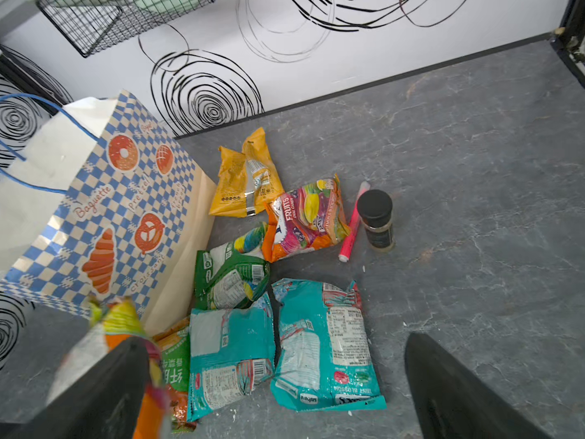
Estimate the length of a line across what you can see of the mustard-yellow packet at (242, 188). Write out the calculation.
Physical size ≈ 14.6 cm
Endpoints: (229, 149), (251, 215)
Apparent size = √((251 - 229)² + (215 - 149)²) = 70 px
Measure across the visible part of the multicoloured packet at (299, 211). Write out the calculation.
Physical size ≈ 9.8 cm
Endpoints: (293, 190), (310, 250)
Apparent size = √((310 - 293)² + (250 - 190)²) = 62 px
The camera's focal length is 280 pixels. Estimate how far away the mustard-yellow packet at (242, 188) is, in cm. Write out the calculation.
Distance = focal length · physical size / apparent size = 280 · 14.6 / 70 = 58.4 cm
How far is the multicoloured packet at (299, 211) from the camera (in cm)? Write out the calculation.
Distance = focal length · physical size / apparent size = 280 · 9.8 / 62 = 44.3 cm
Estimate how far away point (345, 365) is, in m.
0.317
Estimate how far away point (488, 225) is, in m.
0.368
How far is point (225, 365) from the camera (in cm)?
35.2
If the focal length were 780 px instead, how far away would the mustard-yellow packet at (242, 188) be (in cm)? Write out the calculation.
Distance = focal length · physical size / apparent size = 780 · 14.6 / 70 = 162.7 cm
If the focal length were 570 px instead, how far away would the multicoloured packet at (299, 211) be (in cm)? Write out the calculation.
Distance = focal length · physical size / apparent size = 570 · 9.8 / 62 = 90.1 cm
